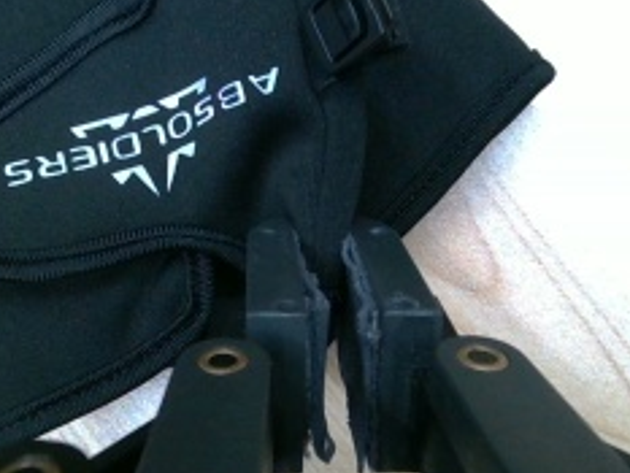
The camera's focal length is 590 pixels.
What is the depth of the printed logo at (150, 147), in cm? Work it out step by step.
True size ≈ 1.2 cm
Opposite edges: (136, 111), (167, 192)
Size in the image = √((167 − 136)² + (192 − 111)²) = 87 px
Distance = focal length × true size / size in the image = 590 × 1.2 / 87 = 8.1 cm
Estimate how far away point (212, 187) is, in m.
0.081
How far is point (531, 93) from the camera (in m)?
0.088
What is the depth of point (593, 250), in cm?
11.5
